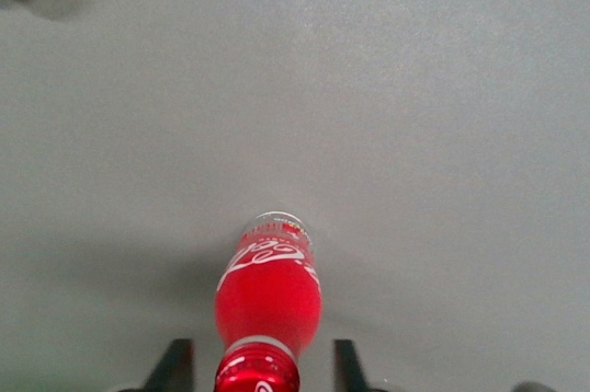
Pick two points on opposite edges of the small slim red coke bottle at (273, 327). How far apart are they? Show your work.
Actual size ≈ 4.1 cm
Edges: (217, 326), (316, 328)
Size in the image = √((316 − 217)² + (328 − 326)²) = 99 px
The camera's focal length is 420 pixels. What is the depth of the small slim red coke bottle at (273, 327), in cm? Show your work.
Depth = focal length × actual size / size in the image = 420 × 4.1 / 99 = 17.4 cm
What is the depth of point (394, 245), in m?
0.307
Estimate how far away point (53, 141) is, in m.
0.292
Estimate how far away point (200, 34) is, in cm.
27.9
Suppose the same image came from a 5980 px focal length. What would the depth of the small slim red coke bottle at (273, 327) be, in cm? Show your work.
Depth = focal length × actual size / size in the image = 5980 × 4.1 / 99 = 247.7 cm
